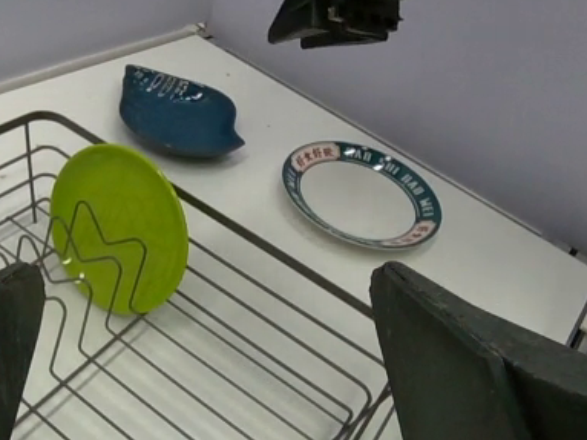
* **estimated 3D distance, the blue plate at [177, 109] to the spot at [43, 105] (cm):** 17
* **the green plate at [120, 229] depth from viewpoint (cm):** 50
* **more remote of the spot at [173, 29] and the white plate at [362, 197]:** spot at [173, 29]
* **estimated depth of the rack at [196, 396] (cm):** 48
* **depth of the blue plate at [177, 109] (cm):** 76
